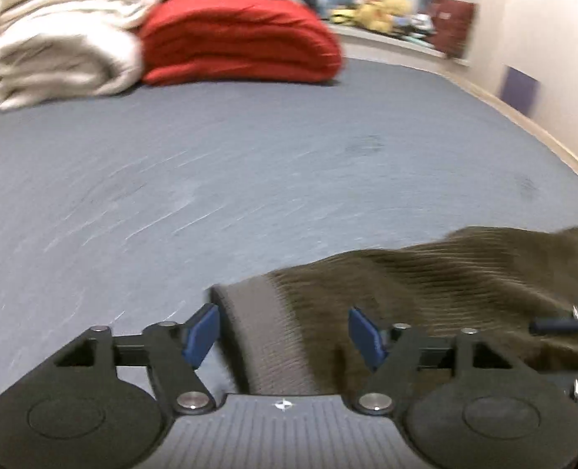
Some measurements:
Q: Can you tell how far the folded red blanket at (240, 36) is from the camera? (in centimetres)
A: 66.2 centimetres.
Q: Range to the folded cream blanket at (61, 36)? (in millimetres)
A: 490 millimetres.
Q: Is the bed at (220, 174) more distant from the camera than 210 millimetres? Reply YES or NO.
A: YES.
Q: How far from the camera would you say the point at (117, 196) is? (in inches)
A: 15.9 inches.
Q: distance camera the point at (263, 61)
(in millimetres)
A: 747 millimetres.
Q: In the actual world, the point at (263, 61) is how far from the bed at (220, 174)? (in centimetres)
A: 47.0 centimetres.
